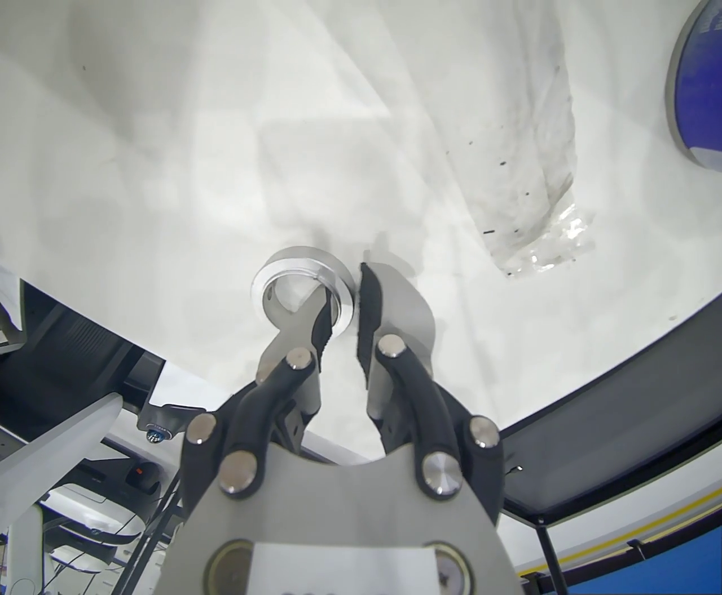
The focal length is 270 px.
Query: how much further is the spot at (479,391) than the spot at (491,63) from the cam
I need it in inches.
Result: About 3in
Query: What depth would a depth sensor at the camera report for the spot at (430,47)? I need it in inches.
Result: About 3in
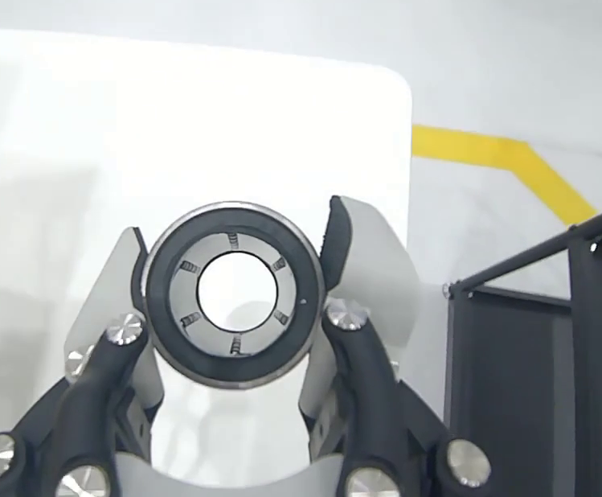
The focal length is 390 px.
Query: What depth would a depth sensor at the camera report for the round metal bearing located at (234,293)? I need it in inches.
Result: About 11in
